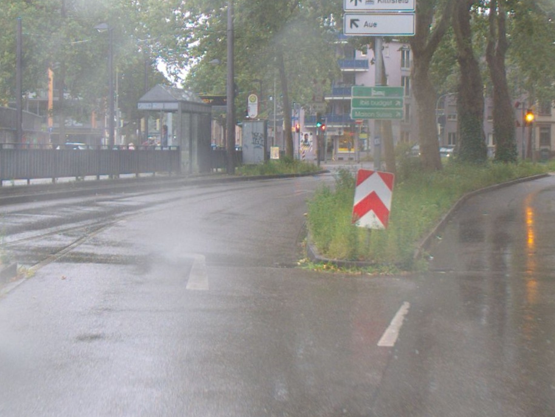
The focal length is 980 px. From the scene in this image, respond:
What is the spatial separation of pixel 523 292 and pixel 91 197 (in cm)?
1500

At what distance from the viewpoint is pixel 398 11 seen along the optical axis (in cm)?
1872

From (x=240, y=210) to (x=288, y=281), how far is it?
3.80ft

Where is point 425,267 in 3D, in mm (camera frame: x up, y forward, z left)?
(-748, 13365, -1987)

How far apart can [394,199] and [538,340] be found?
2579 mm

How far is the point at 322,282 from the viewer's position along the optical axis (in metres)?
13.7

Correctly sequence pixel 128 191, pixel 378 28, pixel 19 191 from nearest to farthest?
pixel 378 28 < pixel 19 191 < pixel 128 191

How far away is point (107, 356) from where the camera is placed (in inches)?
285

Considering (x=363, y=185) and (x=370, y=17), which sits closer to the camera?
(x=363, y=185)

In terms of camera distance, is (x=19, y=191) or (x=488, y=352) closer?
(x=488, y=352)

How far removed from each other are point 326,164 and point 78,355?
6953mm

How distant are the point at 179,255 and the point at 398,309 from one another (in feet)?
10.2

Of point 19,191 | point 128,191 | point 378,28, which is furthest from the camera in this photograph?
point 128,191

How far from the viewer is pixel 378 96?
1891 cm

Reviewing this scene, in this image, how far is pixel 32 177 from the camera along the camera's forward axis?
2462 centimetres

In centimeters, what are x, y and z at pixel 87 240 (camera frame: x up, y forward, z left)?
(-49, 1567, 304)

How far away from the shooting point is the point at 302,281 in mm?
13693

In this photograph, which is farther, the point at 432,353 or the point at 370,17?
the point at 370,17

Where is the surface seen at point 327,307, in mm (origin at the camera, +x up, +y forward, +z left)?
(-1291, 13652, -679)

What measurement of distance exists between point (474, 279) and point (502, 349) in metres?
0.94

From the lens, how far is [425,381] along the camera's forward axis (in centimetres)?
1344

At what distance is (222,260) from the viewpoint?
13693 millimetres

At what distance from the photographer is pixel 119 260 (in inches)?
524
